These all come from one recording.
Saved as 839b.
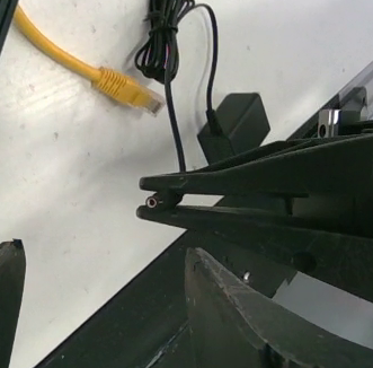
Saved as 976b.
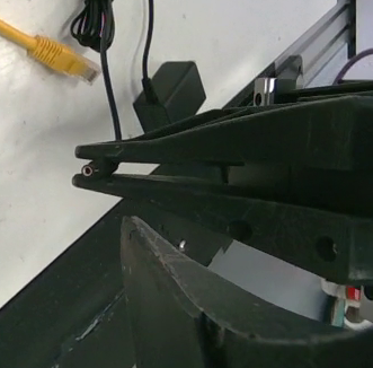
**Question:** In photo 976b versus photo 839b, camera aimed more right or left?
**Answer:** right

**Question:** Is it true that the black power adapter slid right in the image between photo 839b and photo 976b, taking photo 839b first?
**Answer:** no

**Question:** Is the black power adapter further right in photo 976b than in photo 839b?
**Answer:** no

